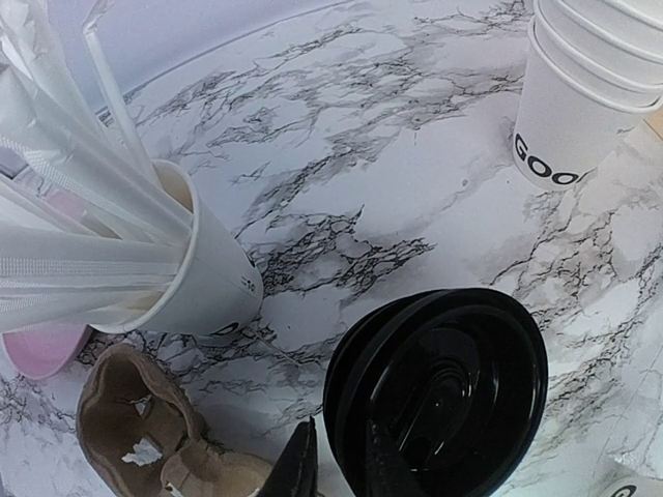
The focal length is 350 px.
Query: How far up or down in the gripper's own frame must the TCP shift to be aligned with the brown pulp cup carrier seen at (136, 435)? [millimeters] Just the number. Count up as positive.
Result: -130
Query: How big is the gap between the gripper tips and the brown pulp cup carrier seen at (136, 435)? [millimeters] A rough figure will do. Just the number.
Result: 218
